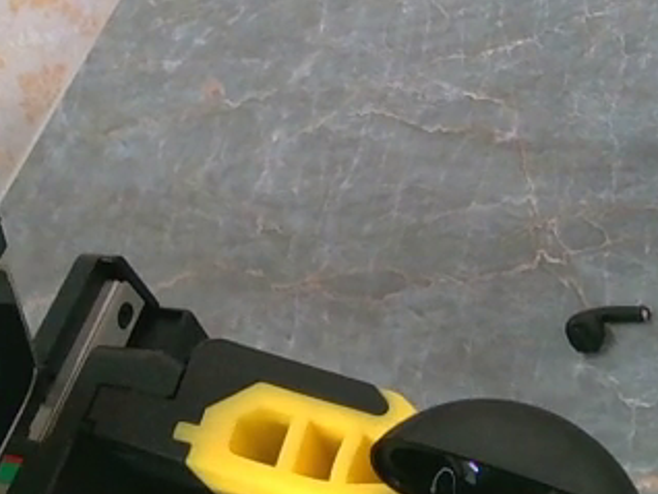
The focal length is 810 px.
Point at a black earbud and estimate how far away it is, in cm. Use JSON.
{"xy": [588, 327], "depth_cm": 31.9}
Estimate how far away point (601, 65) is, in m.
0.373
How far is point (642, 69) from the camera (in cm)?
36.0
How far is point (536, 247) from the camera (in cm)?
35.5
